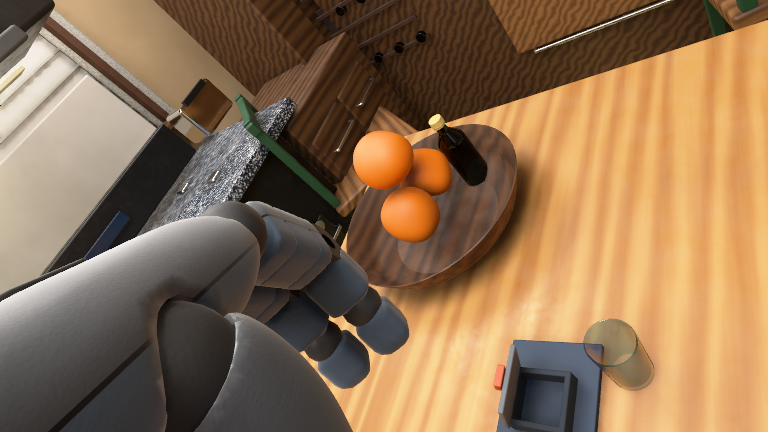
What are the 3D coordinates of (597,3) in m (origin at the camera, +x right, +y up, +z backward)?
(0.837, 0.833, -1.816)

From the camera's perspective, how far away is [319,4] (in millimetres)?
2261

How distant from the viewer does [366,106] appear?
2146 mm

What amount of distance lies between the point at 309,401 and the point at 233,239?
0.039 meters

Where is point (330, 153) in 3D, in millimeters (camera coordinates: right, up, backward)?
(-224, 262, -1941)

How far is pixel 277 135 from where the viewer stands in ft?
5.709

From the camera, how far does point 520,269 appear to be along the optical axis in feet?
2.587

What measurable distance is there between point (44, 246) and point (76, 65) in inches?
38.72

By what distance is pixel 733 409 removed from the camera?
19.77 inches

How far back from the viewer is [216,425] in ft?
0.210

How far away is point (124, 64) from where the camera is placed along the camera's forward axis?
2.612 m

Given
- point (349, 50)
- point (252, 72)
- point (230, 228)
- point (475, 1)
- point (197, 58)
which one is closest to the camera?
point (230, 228)

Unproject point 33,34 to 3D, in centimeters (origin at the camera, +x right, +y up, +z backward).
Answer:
(-120.6, 62.5, -159.4)

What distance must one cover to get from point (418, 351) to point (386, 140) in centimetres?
37.6

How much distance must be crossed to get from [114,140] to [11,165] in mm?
431

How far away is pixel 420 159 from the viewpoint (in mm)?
895

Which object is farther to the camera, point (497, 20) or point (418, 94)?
point (418, 94)

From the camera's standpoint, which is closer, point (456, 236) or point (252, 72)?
point (456, 236)

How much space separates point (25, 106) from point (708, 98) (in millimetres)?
2687

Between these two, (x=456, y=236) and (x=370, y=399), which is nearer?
(x=370, y=399)

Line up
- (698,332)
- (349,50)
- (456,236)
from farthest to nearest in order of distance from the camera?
(349,50) > (456,236) > (698,332)

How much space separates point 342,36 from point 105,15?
1464 mm

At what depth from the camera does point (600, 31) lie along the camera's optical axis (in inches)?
75.70
